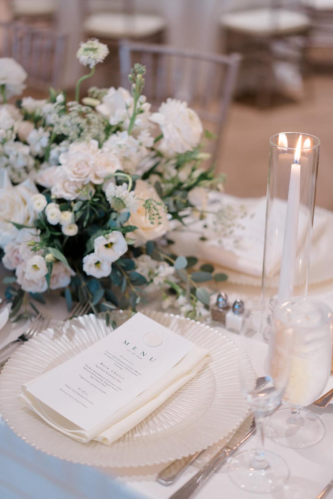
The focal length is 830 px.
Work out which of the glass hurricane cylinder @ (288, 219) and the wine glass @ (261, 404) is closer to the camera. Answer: wine glass
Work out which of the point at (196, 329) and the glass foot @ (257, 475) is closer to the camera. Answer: glass foot @ (257, 475)
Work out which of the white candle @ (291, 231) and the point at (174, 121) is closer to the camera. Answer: white candle @ (291, 231)
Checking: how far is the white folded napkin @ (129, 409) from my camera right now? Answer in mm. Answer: 1064
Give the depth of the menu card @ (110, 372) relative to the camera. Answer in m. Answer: 1.12
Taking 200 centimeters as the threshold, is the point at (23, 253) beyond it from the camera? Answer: no
